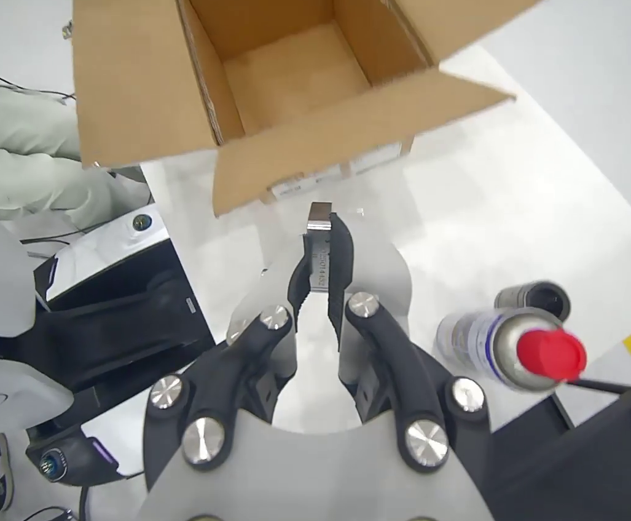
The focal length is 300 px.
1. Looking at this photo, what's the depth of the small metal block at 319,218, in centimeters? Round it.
I'd estimate 12 cm.
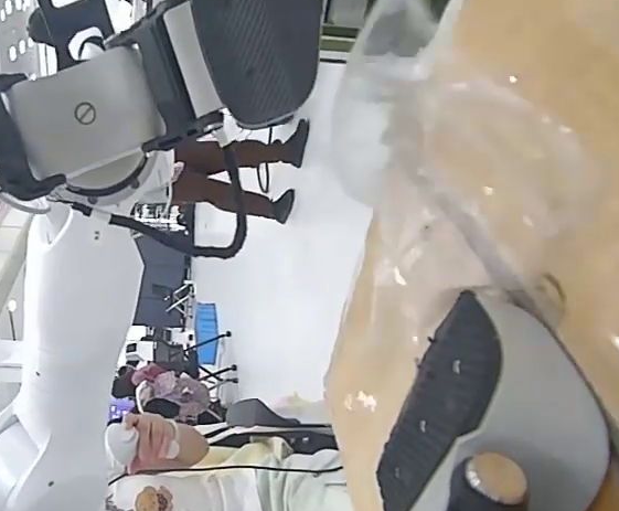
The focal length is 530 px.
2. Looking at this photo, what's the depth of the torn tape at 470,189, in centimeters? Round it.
I'd estimate 12 cm.
